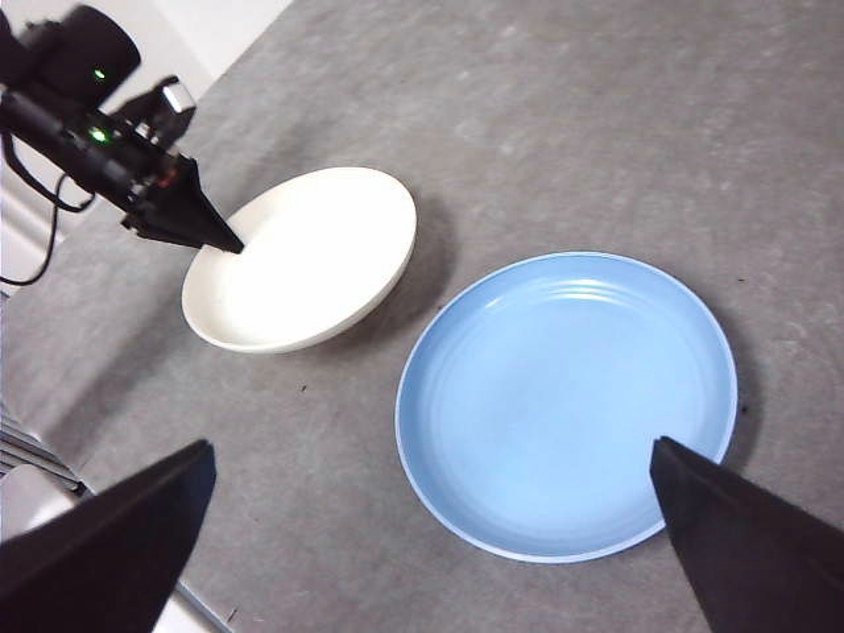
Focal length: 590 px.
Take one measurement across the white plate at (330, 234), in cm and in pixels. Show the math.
Real span ~ 19.3 cm
Edges: (187, 319), (413, 206)
Apparent span = sqrt((413 - 187)**2 + (319 - 206)**2) = 253 px
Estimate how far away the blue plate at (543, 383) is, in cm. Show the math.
Real span ~ 19.6 cm
Edges: (455, 532), (672, 277)
Apparent span = sqrt((672 - 455)**2 + (532 - 277)**2) = 335 px
Distance from the camera = focal length * real span / apparent span = 590 * 19.6 / 335 = 34.5 cm
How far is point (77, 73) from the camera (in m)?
0.401
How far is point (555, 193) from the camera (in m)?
0.468
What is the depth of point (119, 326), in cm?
59.6
